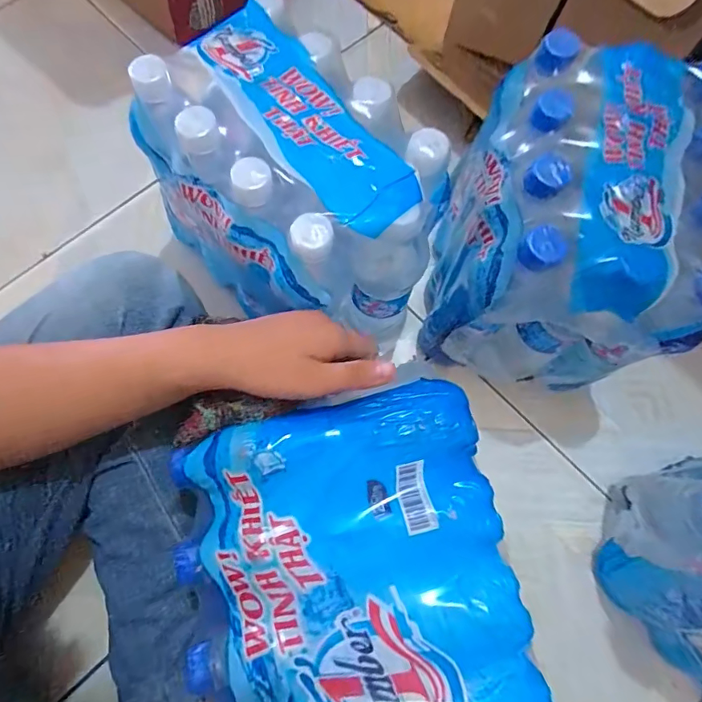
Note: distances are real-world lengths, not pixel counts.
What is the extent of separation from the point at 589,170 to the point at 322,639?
375mm

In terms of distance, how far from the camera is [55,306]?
1.236ft

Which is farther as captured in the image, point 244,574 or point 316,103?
point 316,103

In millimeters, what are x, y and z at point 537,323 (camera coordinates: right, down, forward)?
(152, -23, 397)

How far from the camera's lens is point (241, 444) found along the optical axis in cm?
31.2

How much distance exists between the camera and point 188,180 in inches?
14.08

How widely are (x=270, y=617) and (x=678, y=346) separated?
0.36 metres

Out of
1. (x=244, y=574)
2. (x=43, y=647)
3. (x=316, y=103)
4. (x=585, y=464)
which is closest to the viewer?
(x=244, y=574)

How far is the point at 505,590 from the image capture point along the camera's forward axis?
1.000 ft

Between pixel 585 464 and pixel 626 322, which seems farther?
pixel 585 464

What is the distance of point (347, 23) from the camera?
0.66 meters

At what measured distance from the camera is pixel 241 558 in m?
0.29

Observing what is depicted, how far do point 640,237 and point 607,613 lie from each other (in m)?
0.36

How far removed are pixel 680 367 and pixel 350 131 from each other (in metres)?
0.45

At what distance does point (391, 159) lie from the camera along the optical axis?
33.1cm

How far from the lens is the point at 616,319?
369 mm

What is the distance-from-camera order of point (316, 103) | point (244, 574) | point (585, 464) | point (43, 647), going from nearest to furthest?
point (244, 574) → point (316, 103) → point (43, 647) → point (585, 464)

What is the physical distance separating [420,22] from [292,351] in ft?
2.03

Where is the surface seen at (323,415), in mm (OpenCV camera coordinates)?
(-23, 48, 336)

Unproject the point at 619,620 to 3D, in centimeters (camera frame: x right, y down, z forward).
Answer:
(25.2, 25.8, 46.0)

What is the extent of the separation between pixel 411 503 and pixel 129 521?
0.771ft

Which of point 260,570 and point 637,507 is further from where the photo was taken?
point 637,507

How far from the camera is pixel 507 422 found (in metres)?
0.51
